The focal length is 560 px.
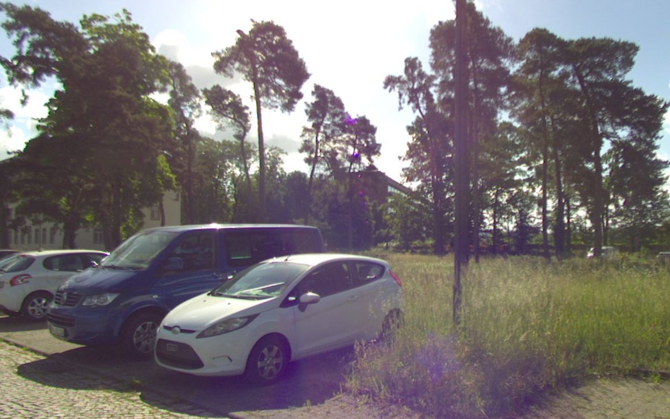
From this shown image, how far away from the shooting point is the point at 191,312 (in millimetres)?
6916

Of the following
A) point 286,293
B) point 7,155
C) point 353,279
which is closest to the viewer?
point 286,293

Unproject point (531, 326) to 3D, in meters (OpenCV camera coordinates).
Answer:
(2.29, 1.32, 6.37)

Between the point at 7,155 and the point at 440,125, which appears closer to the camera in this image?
the point at 7,155

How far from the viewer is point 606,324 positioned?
7.71 m

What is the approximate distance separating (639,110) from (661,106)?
2.61 m

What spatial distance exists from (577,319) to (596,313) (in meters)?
0.30

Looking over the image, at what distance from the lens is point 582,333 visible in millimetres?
7484

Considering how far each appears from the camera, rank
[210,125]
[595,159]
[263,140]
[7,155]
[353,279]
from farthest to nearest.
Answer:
[210,125] → [595,159] → [263,140] → [7,155] → [353,279]

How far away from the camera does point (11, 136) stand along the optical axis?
44.6 m

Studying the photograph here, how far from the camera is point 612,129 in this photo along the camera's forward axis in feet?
149

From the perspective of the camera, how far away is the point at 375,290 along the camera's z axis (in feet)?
26.6

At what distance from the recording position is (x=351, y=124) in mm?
73842

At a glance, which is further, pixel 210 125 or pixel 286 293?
pixel 210 125

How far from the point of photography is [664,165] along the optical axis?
43115 millimetres

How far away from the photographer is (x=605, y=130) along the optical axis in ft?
160

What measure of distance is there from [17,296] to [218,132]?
53.9 meters

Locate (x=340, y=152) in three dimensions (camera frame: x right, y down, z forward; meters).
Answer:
(0.81, -6.88, 70.15)

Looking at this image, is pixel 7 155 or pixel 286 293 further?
pixel 7 155

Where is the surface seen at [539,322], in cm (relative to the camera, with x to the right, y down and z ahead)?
(249, 134, 665)

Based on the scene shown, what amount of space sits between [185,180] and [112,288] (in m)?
62.5

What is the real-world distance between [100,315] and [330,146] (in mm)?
64704

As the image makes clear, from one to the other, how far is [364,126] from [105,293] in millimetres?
64274
